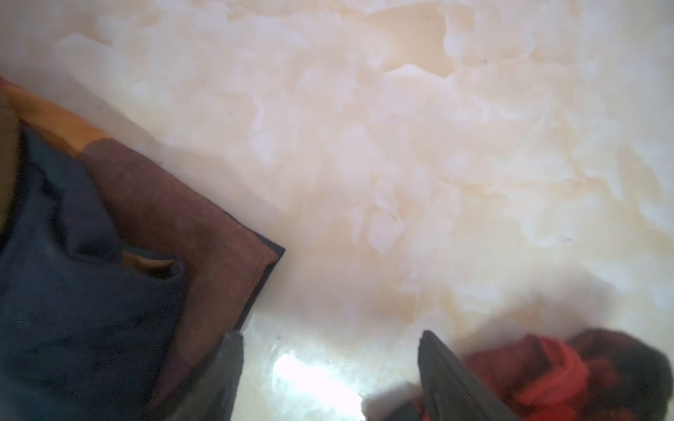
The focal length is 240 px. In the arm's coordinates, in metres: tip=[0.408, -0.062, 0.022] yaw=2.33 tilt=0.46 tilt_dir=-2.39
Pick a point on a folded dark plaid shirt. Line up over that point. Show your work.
Folded dark plaid shirt: pixel (92, 291)
Going straight down, the gripper lands at: (326, 328)
Gap right in the image: about -0.063 m
Gap up in the image: about 0.031 m
Image right, in the arm's axes = (cos(yaw), sin(yaw)) = (cos(2.33), sin(2.33)) = (-0.688, 0.725)
Image up, in the arm's axes = (-sin(yaw), cos(yaw)) = (-0.725, -0.688)
Move = gap right * image right + gap up * image up = -0.063 * (-0.688, 0.725) + 0.031 * (-0.725, -0.688) = (0.021, -0.067) m
New position = tip + move = (0.408, -0.062) + (0.021, -0.067) = (0.429, -0.129) m
Length of the move = sqrt(0.021^2 + (-0.067)^2) = 0.070 m
Lined up to begin with (within 0.02 m)? 0.070 >= 0.02, so no
